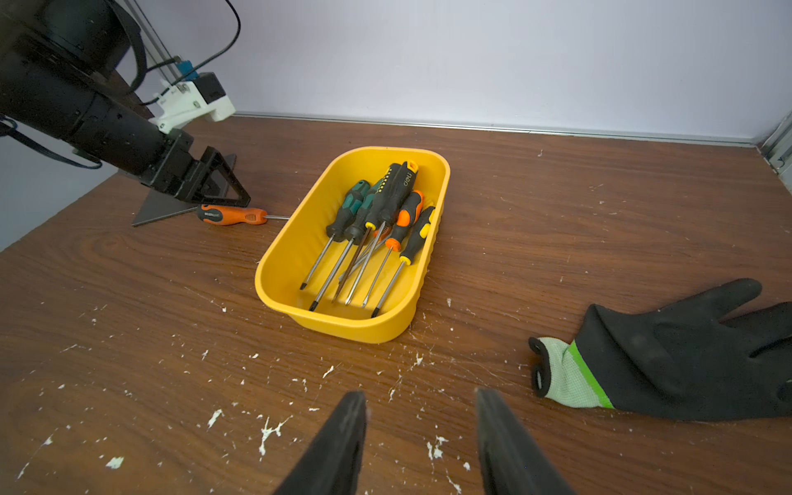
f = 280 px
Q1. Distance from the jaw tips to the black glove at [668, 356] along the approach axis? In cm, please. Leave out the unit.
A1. 11.0

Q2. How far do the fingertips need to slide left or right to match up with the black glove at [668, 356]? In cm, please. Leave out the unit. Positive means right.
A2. +21.0

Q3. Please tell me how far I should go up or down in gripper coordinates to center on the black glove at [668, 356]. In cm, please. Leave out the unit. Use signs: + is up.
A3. -9.0

